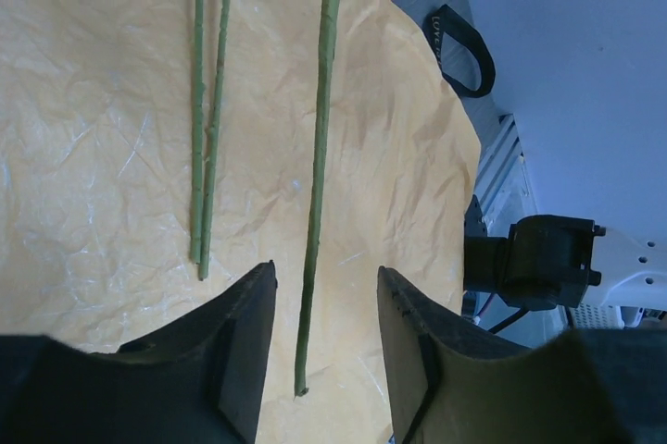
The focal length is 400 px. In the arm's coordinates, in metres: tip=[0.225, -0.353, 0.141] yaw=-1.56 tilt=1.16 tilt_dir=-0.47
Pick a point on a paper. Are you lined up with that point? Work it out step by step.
Paper: pixel (65, 265)
Where the gripper would land, going straight down: (171, 266)
Gap right in the image ~ -0.054 m
Gap up in the image ~ 0.001 m
Image right, in the arm's axes = (cos(yaw), sin(yaw)) = (cos(-1.56), sin(-1.56)) = (0.011, -1.000)
Image up, in the arm's axes = (-sin(yaw), cos(yaw)) = (1.000, 0.011)
Move = gap right * image right + gap up * image up = -0.054 * (0.011, -1.000) + 0.001 * (1.000, 0.011) = (0.000, 0.054) m
Target = tip + move = (0.225, -0.353) + (0.000, 0.054) = (0.225, -0.299) m
Distance to move = sqrt(0.000**2 + 0.054**2) = 0.054 m
Lined up (within 0.02 m)? 0.054 >= 0.02, so no
